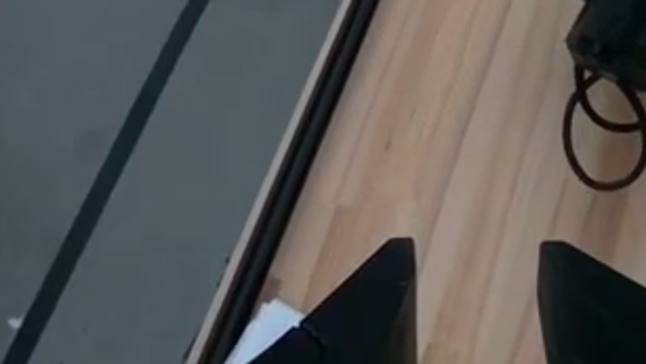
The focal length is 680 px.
How far back from the lens is the surface at <184, 68>?
(A) 192 centimetres
(B) 99 centimetres
Answer: A
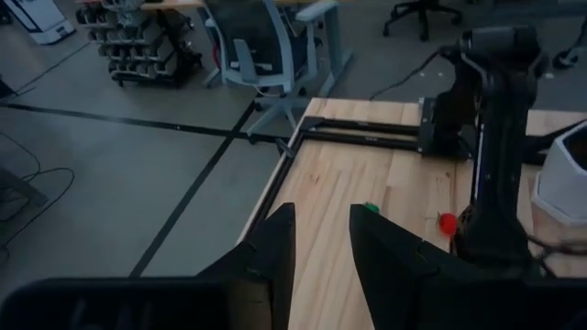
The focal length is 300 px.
How far back from the lens is the surface at <147, 36>?
(A) 263 centimetres
(B) 469 centimetres
Answer: A
